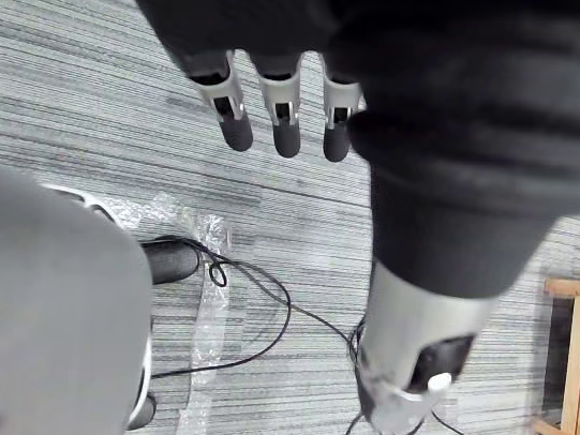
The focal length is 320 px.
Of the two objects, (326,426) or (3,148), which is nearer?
(3,148)

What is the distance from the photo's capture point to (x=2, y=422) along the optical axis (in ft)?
0.317

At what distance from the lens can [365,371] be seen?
59 millimetres

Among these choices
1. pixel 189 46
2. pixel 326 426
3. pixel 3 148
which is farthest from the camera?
pixel 326 426

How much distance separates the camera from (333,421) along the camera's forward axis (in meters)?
0.627

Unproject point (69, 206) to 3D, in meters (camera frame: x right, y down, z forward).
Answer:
(-0.086, -0.004, 0.135)

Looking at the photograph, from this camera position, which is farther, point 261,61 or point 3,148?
point 3,148

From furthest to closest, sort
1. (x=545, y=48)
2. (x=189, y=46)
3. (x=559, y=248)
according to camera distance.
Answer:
(x=559, y=248) → (x=189, y=46) → (x=545, y=48)

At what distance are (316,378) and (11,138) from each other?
0.628m

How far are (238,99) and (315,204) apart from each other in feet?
1.618

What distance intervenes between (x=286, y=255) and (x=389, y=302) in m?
0.561

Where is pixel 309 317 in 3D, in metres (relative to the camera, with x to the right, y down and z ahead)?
(0.037, 0.195, 0.617)

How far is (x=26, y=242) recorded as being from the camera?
0.359ft

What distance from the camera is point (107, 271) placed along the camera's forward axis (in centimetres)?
13.4

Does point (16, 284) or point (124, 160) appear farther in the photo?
point (124, 160)

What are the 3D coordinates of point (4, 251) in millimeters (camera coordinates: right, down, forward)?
(-85, 10, 103)

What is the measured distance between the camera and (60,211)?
0.421ft

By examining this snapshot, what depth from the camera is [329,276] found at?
633 millimetres

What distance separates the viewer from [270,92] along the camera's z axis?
13.5 centimetres

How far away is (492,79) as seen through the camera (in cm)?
3.8

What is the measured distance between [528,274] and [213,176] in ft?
2.797

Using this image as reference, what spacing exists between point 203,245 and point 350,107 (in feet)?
1.495

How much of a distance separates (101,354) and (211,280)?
1.447ft
